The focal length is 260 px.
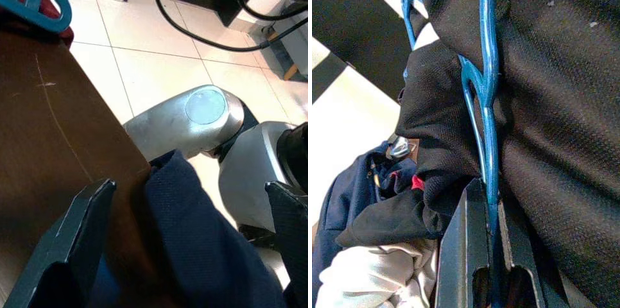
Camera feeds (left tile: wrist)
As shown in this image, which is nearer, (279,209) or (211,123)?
(279,209)

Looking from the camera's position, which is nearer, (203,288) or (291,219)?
(291,219)

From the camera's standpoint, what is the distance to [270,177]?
236mm

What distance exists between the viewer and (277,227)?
0.328ft

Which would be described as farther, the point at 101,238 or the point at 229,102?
the point at 229,102

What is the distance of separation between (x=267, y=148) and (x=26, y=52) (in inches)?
8.43

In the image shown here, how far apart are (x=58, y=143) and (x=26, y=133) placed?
0.017 metres

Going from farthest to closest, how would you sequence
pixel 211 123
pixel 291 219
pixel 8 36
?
pixel 211 123
pixel 8 36
pixel 291 219

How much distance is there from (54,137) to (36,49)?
0.075 m

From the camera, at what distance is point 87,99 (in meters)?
0.184

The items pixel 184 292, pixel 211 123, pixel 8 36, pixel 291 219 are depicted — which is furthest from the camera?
pixel 211 123

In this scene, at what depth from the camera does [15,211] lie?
129 mm

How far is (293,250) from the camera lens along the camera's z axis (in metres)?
0.085

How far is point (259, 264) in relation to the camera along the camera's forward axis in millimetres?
137

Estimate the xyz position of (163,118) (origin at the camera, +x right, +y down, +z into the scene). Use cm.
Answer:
(1.3, -4.5, 32.9)

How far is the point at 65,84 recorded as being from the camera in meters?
0.183

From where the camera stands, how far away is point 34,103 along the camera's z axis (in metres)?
0.165

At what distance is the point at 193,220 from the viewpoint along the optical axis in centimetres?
14.0

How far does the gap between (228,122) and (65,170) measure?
21.7 centimetres

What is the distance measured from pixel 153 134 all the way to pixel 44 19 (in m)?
0.180

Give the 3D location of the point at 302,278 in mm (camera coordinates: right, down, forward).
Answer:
(46, 39, 78)

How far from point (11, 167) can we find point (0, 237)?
3.6cm

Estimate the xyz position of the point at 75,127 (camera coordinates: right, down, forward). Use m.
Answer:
(-0.049, -0.017, 0.167)
